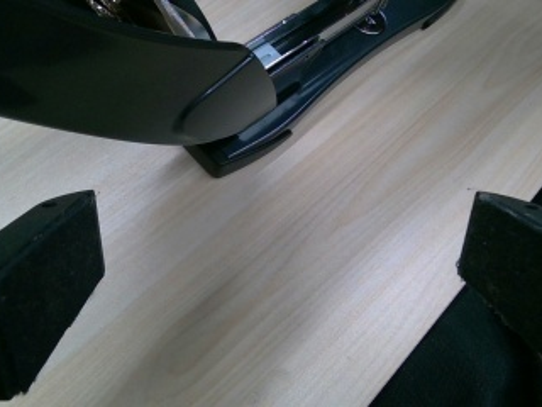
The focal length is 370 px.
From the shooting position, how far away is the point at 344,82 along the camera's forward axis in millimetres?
228

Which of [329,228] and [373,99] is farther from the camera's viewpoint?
[373,99]

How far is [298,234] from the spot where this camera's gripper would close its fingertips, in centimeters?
8.0

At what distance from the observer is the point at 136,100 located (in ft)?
0.323

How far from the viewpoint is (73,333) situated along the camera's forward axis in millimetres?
156

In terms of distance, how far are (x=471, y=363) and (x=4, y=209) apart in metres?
0.254

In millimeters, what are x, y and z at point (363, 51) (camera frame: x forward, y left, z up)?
(218, -54, 89)

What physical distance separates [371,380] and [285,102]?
0.146m

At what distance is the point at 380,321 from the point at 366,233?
0.045 metres

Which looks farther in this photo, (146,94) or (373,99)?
(373,99)

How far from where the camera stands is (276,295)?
178 mm

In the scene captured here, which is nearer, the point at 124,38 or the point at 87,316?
the point at 124,38

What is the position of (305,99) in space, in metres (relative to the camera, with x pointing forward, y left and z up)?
(0.204, -0.019, 0.057)

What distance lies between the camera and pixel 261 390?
0.163 m

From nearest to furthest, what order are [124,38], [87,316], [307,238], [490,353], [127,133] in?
[124,38]
[127,133]
[87,316]
[307,238]
[490,353]

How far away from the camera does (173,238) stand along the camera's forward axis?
178 mm

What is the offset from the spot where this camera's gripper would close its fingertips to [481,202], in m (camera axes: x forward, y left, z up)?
(-0.024, -0.044, 0.002)

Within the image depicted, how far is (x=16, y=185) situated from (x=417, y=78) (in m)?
0.238

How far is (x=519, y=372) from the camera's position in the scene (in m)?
0.208

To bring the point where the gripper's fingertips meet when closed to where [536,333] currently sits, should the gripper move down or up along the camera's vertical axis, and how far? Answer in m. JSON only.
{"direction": "down", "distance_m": 0.025}

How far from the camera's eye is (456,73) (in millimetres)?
246

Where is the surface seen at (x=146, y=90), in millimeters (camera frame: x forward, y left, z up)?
(97, 33, 30)

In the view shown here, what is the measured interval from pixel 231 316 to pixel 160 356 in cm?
3.6

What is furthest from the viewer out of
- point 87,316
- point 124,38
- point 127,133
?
point 87,316

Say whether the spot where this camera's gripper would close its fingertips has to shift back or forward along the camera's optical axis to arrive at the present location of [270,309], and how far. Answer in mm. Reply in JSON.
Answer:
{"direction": "forward", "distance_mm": 63}

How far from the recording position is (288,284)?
0.181 meters

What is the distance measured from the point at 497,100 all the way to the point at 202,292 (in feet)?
0.727
